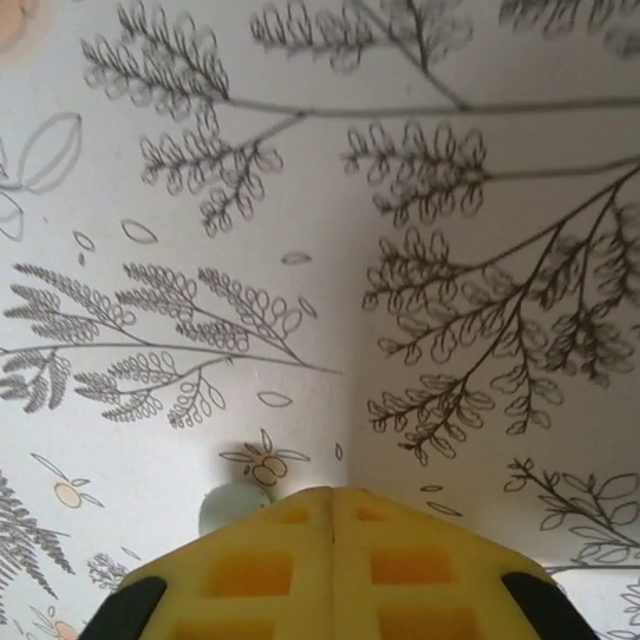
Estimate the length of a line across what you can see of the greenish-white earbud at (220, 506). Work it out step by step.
Actual span ≈ 1.3 cm
Edges: (199, 517), (259, 488)
Apparent span = √((259 − 199)² + (517 − 488)²) = 67 px
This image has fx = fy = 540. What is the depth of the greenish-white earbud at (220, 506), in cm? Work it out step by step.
Distance from the camera = focal length × actual span / apparent span = 540 × 1.3 / 67 = 10.5 cm
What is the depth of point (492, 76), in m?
0.062
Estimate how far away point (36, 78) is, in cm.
8.7
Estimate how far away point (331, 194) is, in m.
0.076
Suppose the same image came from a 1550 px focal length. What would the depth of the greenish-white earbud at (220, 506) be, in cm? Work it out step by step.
Distance from the camera = focal length × actual span / apparent span = 1550 × 1.3 / 67 = 30.1 cm
